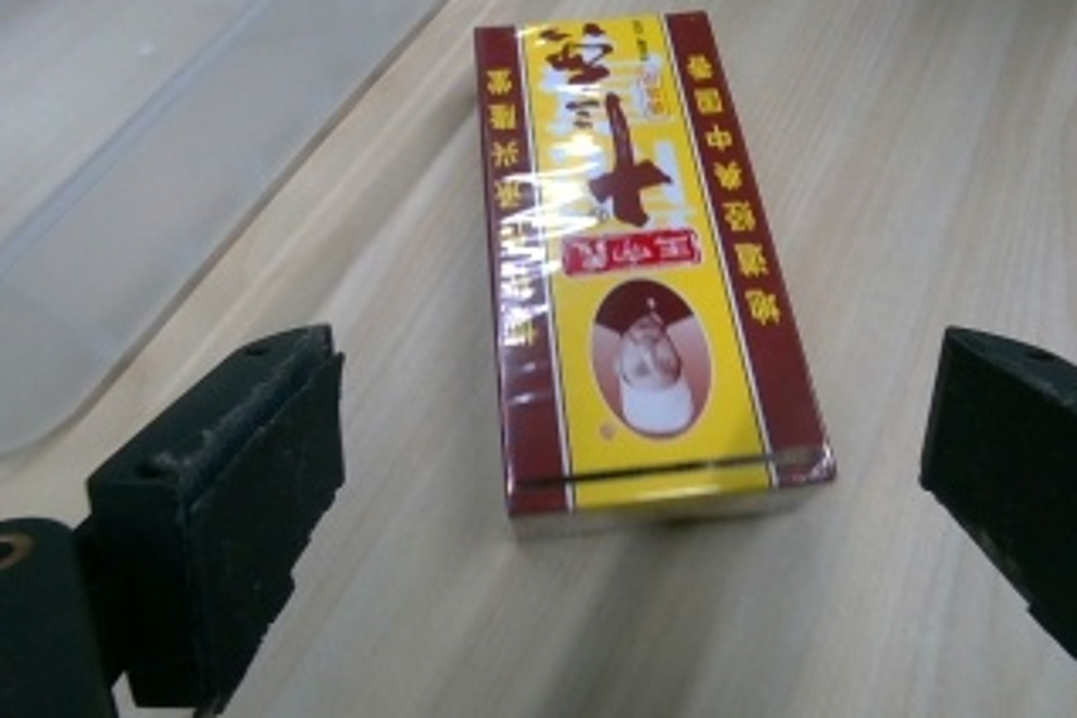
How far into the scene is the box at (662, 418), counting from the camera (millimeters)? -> That's 134 millimeters.
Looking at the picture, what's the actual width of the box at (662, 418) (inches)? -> Something like 2 inches.
